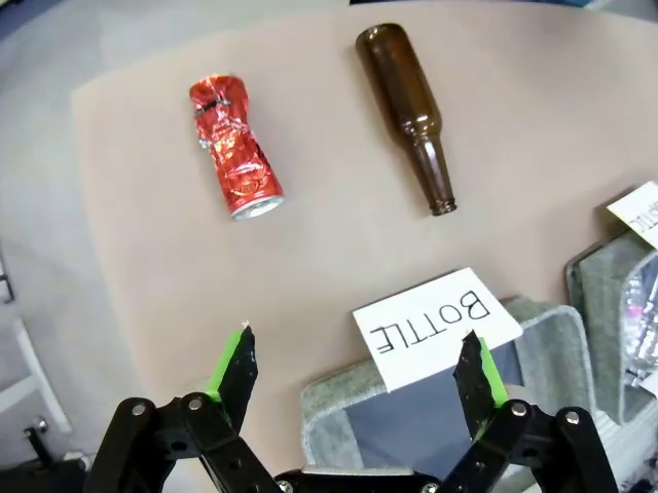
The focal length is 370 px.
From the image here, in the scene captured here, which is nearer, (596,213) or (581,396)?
(581,396)

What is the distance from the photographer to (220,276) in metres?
0.348

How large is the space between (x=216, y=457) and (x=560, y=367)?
15.82 inches

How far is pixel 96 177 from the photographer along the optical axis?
328 mm

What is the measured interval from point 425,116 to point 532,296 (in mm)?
244

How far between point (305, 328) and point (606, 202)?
430 millimetres

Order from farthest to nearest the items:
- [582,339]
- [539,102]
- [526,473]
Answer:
1. [539,102]
2. [526,473]
3. [582,339]

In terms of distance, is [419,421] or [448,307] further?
[419,421]

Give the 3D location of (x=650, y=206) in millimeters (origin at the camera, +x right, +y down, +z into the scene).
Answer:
(422, -59, 357)

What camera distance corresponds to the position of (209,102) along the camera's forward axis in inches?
11.83

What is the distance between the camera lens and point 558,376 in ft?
1.167

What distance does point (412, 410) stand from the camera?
0.375m

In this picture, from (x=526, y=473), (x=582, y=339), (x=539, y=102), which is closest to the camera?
(x=582, y=339)

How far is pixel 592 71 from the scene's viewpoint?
16.00 inches

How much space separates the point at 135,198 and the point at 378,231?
9.70 inches

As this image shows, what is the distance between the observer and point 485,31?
0.380 meters

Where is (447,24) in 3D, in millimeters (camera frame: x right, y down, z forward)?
(142, -272, 373)

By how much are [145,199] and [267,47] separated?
200 millimetres

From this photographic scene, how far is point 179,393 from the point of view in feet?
1.131

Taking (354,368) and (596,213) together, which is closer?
(354,368)

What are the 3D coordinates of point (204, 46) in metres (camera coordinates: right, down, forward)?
(-0.132, -0.217, 0.338)

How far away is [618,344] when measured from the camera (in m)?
0.316

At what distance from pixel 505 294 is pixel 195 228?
33.8 cm
